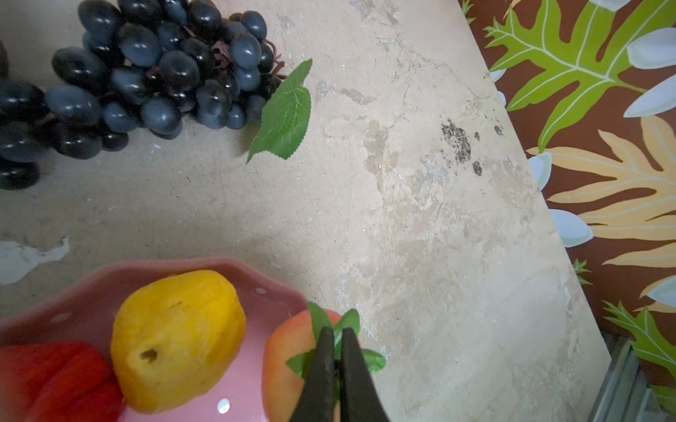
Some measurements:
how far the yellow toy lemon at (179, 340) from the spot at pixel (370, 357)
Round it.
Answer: Close to 0.08 m.
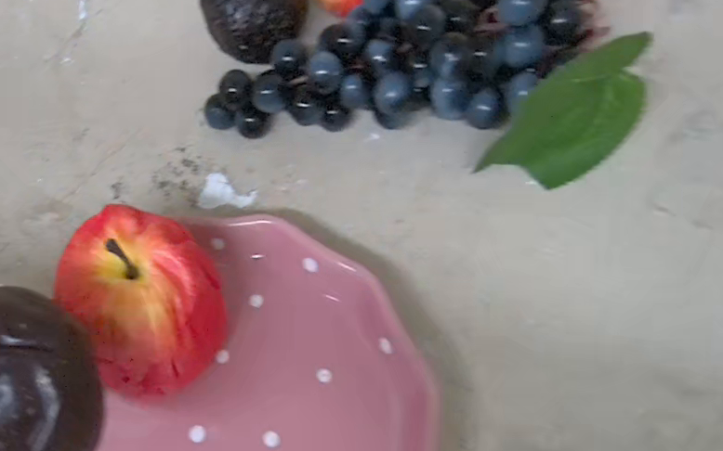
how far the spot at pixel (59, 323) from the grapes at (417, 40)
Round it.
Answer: Close to 0.20 m.
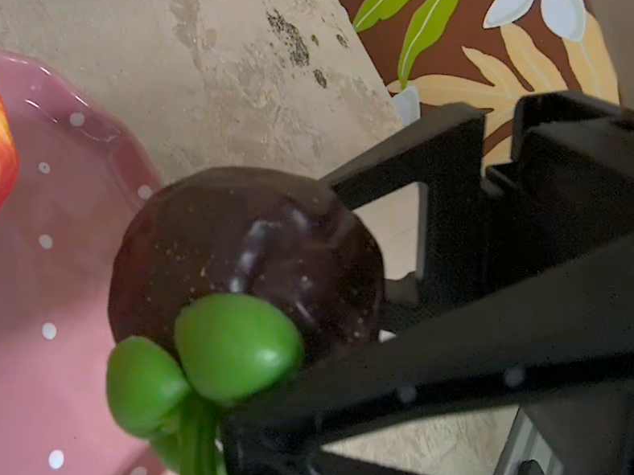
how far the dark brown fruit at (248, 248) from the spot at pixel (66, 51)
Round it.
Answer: Close to 0.23 m.
